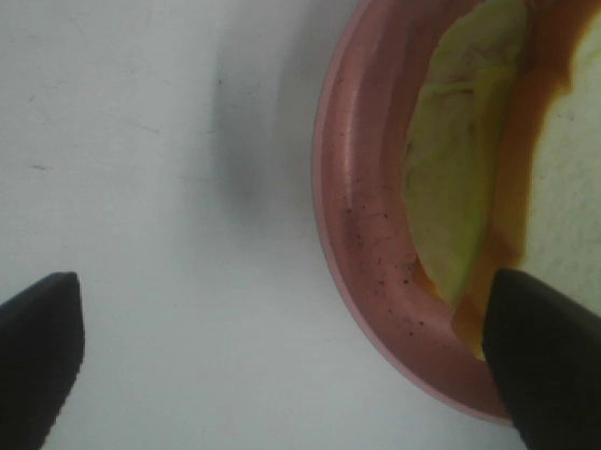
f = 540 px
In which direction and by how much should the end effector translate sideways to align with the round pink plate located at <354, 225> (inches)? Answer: Maybe 1.2 in right.
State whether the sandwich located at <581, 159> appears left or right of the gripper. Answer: Right, judging by the image.
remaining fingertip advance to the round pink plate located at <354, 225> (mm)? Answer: It's 89 mm.
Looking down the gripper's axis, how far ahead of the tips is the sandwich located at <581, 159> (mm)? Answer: Approximately 55 mm.
